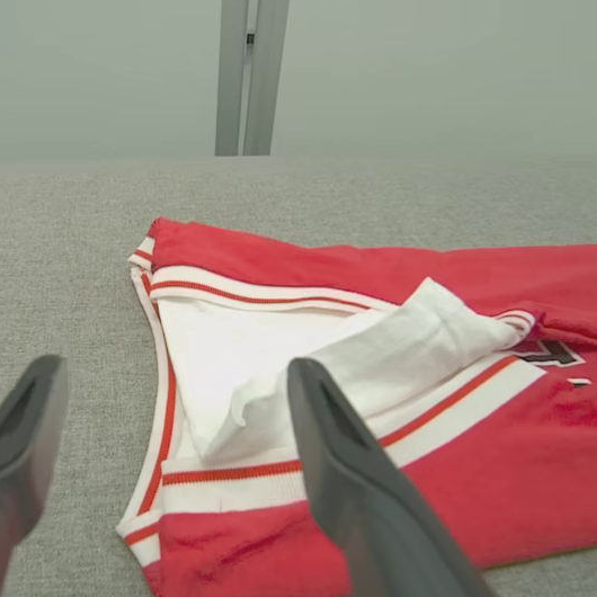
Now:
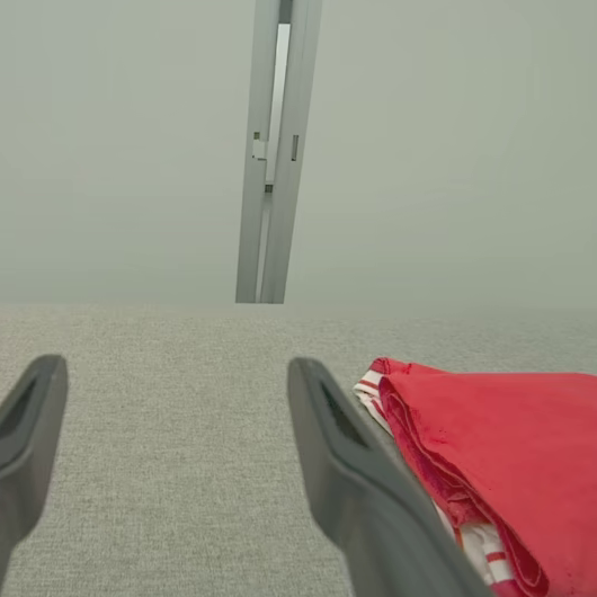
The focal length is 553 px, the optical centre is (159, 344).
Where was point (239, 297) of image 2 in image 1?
[218, 148]
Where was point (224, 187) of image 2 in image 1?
[199, 19]
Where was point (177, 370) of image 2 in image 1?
[140, 233]
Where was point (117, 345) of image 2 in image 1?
[68, 207]
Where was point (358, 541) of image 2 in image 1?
on the gripper
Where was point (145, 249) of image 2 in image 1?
[109, 101]
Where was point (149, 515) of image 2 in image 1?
[101, 414]
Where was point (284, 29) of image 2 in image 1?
out of view
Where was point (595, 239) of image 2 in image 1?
out of view
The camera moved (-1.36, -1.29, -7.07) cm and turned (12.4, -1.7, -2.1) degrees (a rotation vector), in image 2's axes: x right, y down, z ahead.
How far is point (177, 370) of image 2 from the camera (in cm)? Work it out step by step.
Match in image 1: (140, 233)
Lens distortion: small
Corrected for the turn = (140, 233) rotated by (-12.4, 1.7, 2.1) degrees = (159, 354)
Shift in x = 159 - 177 = -18 px
Pixels from centre = 159 - 159 = 0 px
Depth = (focal length · move right - pixels from centre · move ahead) / shift = (553 · (-1.36) - 0 · (-7.07)) / (-18) = (-752.08 - 0) / (-18) = -752.08 / (-18) = 41.8 cm
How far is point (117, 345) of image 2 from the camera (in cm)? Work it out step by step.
Match in image 1: (68, 207)
Lens distortion: small
Corrected for the turn = (68, 207) rotated by (-12.4, 1.7, 2.1) degrees = (90, 327)
Shift in x = 90 - 117 = -27 px
Pixels from centre = 90 - 159 = -69 px
Depth = (focal length · move right - pixels from centre · move ahead) / shift = (553 · (-1.36) - (-69) · (-7.07)) / (-27) = (-752.08 - 487.83) / (-27) = -1239.91 / (-27) = 45.9 cm
